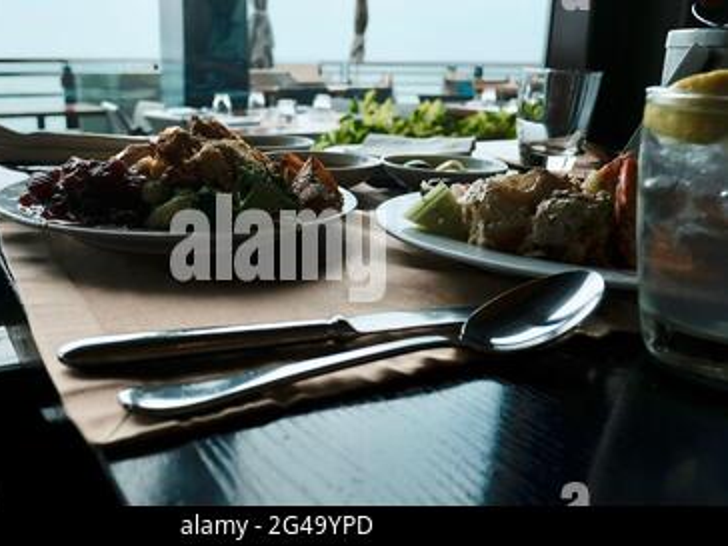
Operator: Measure the knife at (247, 339) to the plate of food at (167, 191), straight line. (in mm) Tell me briefly.
Robot: 202 mm
Operator: The plate of food at (167, 191) — depth, in mm? Tell me briefly.
Robot: 658 mm.
